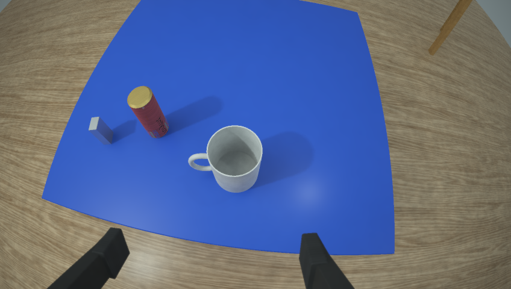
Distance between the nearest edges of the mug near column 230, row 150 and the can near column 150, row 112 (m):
0.12 m
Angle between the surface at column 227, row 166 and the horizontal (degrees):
0°
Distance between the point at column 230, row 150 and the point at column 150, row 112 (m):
0.18 m
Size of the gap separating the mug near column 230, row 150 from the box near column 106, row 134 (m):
0.23 m
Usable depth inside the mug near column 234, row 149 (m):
0.11 m
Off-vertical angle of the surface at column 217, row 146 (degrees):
0°
